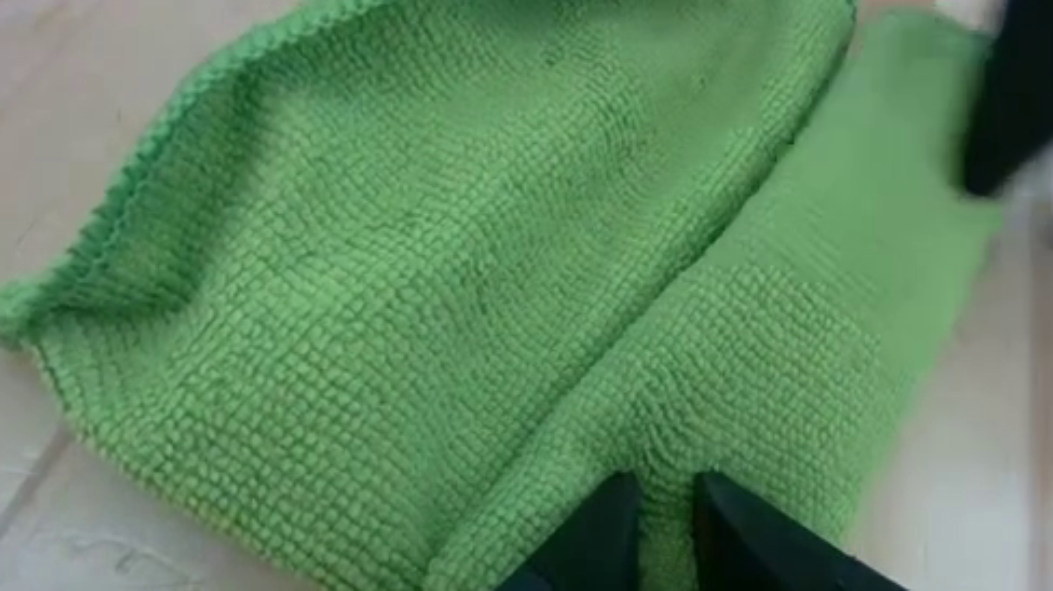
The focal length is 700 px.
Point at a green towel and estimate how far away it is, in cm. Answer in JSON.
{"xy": [497, 257], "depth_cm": 11.1}
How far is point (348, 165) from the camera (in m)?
0.109
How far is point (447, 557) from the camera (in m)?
0.095
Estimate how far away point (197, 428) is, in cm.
8.7
